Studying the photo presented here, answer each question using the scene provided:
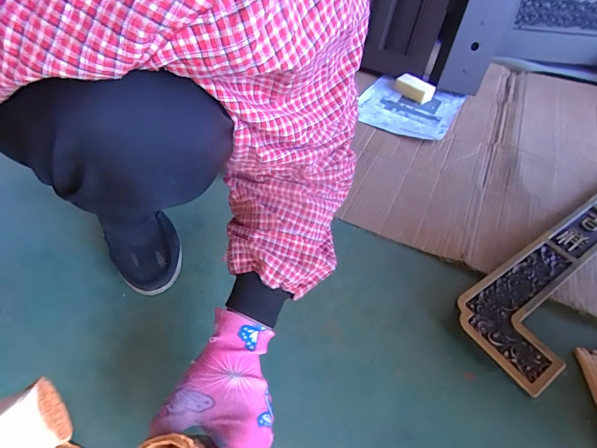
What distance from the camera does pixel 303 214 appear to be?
0.347m

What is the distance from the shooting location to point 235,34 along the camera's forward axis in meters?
0.178

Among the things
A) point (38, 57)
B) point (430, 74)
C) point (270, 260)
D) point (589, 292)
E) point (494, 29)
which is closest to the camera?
point (38, 57)

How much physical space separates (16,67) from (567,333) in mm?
621

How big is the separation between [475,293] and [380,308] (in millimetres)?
123

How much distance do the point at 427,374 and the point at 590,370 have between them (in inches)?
7.75

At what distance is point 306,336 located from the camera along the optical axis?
47.2 cm

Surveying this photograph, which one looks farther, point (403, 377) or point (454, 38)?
point (454, 38)

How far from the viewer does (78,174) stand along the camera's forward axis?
0.739 ft

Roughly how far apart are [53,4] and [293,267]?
0.234 metres

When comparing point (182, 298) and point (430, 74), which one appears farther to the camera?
point (430, 74)

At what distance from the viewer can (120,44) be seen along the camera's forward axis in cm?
17.1

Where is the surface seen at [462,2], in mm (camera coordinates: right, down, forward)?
(337, -455, 768)

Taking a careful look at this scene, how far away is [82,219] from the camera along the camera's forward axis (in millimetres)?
562

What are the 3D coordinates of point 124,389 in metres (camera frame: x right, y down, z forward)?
(-0.193, 0.182, 0.414)

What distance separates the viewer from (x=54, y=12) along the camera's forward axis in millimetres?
174

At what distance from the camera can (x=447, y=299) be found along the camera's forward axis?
0.518 m

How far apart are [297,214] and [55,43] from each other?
0.219 metres

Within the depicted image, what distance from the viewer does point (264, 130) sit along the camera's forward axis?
26.2cm

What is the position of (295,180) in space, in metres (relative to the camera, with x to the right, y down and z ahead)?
(-0.003, -0.040, 0.348)

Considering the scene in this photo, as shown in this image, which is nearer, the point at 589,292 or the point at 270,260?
the point at 270,260

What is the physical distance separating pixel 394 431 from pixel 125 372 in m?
0.307

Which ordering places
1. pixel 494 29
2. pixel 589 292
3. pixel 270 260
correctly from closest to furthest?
pixel 270 260
pixel 589 292
pixel 494 29
